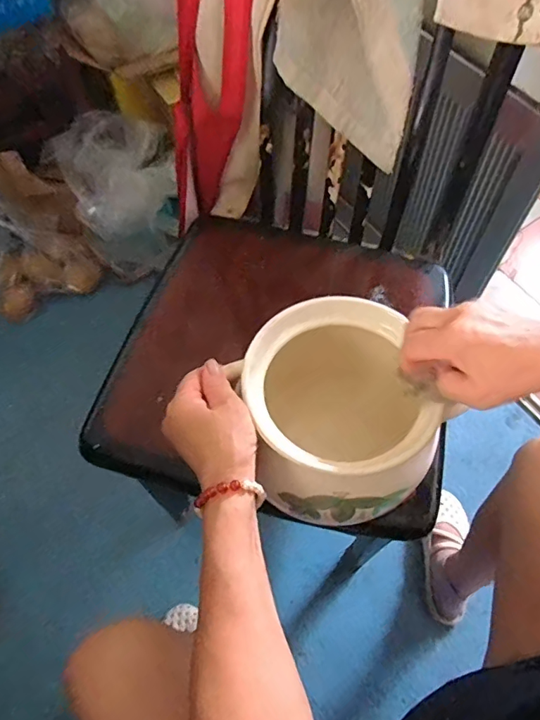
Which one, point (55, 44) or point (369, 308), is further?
point (55, 44)

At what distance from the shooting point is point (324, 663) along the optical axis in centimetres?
77.0

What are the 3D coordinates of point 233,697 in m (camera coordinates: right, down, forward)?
(-0.021, 0.202, 0.269)

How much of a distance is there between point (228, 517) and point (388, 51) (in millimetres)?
462

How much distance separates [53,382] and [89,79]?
65.7 cm

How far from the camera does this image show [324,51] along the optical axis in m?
0.508

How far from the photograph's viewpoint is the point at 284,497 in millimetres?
401

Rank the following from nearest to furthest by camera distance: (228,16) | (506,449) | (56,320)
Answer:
(228,16) → (506,449) → (56,320)

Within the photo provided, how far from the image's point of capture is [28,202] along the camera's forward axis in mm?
1105

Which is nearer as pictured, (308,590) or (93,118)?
(308,590)

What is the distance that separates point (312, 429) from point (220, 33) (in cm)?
43.6

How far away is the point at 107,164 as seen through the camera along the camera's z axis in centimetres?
103.1

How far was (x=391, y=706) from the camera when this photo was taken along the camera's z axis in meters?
0.732

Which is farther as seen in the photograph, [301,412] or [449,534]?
[449,534]

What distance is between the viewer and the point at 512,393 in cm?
32.8

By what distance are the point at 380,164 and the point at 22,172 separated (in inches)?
33.15

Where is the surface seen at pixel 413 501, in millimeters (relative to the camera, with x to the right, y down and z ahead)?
(149, 148, 469)

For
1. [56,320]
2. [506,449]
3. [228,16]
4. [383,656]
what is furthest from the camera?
[56,320]

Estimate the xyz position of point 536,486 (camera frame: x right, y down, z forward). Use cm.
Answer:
(30.9, 14.8, 51.5)

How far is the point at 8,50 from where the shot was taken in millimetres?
993

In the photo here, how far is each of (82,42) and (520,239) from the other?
1.184 meters

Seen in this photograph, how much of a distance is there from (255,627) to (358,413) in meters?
0.278

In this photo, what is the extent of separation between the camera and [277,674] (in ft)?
0.949
